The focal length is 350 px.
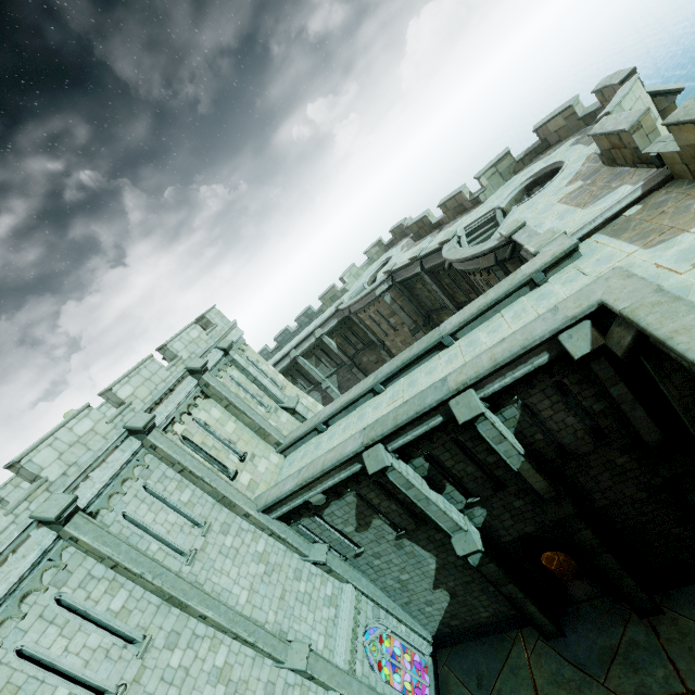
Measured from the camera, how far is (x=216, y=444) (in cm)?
1377

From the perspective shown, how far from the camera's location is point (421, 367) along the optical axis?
12648mm

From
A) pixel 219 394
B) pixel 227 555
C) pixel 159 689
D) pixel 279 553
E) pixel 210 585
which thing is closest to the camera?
pixel 159 689

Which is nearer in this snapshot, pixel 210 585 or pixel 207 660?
pixel 207 660

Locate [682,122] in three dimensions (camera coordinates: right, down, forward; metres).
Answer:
(7.80, -5.25, 8.09)

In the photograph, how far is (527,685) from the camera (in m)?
12.1

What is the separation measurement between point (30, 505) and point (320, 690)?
395 inches

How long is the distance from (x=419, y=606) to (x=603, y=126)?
19.1 m

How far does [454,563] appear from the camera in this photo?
13.0 meters

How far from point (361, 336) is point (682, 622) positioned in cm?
2570

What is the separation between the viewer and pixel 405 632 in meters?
14.5

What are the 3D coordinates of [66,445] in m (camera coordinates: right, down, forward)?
(-7.93, 2.78, 9.82)

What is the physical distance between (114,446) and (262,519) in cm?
553

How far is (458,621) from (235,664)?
9.34 metres

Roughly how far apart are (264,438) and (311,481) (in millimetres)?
4720

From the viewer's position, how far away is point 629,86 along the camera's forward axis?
1241 centimetres

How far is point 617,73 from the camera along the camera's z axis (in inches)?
583

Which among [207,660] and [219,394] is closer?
[207,660]

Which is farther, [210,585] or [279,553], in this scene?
[279,553]

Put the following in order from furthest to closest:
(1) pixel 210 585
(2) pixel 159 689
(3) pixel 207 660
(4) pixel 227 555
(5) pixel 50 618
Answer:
(4) pixel 227 555 > (1) pixel 210 585 > (3) pixel 207 660 > (2) pixel 159 689 > (5) pixel 50 618

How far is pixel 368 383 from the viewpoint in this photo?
13578 mm

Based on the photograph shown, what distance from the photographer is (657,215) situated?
363 inches

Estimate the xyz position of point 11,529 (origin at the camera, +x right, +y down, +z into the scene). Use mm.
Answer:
(-7798, 4220, 8062)
